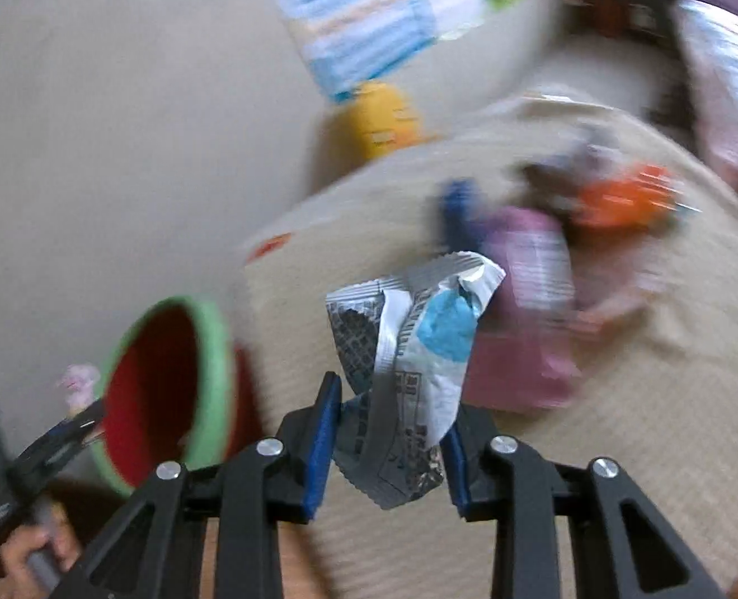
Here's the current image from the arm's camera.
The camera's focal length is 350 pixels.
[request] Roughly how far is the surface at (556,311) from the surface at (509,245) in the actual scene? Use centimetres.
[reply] 5.9
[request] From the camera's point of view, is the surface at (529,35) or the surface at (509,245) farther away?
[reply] surface at (529,35)
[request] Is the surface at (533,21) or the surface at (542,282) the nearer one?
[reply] surface at (542,282)
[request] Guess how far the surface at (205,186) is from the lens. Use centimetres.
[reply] 53.3
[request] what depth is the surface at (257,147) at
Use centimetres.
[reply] 57.2
